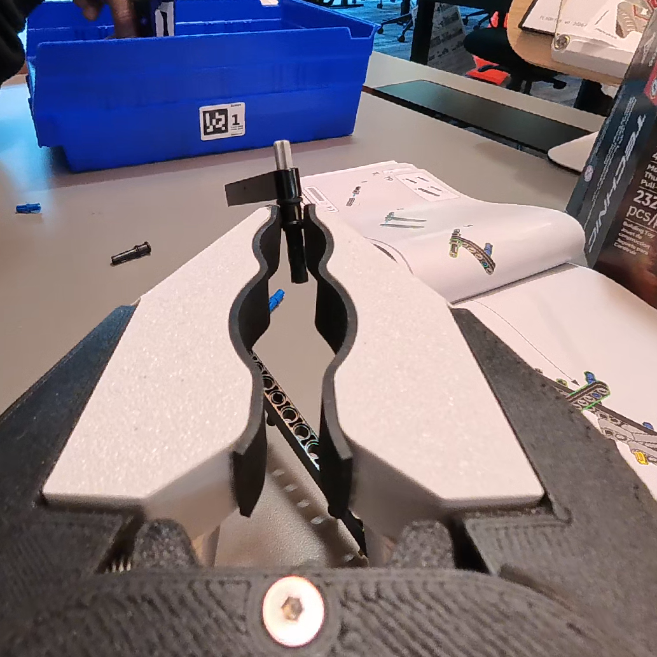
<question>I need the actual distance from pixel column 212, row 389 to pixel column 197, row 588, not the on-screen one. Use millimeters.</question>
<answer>roughly 30 mm</answer>
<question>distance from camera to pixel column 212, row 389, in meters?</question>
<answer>roughly 0.079 m</answer>
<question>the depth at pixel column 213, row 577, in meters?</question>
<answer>roughly 0.056 m</answer>
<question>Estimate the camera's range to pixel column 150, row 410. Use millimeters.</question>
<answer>roughly 75 mm</answer>
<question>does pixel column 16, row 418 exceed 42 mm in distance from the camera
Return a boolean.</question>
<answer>true</answer>
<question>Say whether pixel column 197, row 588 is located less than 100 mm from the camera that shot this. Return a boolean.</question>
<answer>true</answer>
